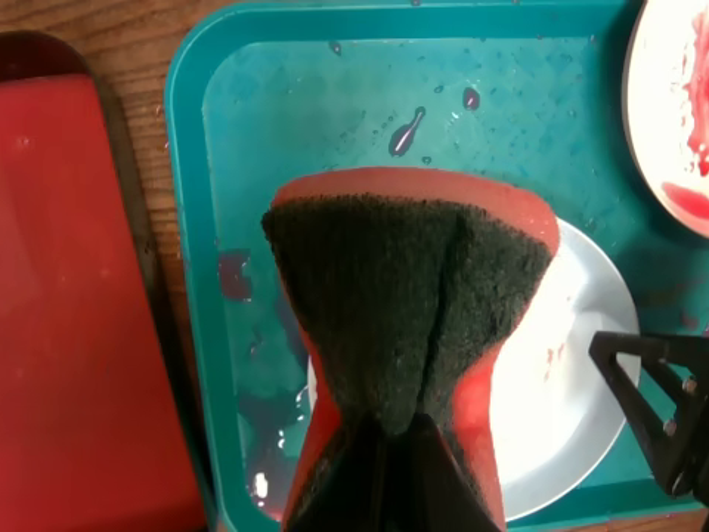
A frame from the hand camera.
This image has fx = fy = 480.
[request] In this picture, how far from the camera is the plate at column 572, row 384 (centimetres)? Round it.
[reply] Around 28 centimetres.
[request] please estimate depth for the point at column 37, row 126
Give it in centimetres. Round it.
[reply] The depth is 25 centimetres.
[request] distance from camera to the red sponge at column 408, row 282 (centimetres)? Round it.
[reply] The red sponge at column 408, row 282 sits about 8 centimetres away.
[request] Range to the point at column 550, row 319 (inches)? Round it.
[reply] The depth is 11 inches.
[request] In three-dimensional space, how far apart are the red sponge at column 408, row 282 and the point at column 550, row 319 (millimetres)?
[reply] Close to 225 millimetres.
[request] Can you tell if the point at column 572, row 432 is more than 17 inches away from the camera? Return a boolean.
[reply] false
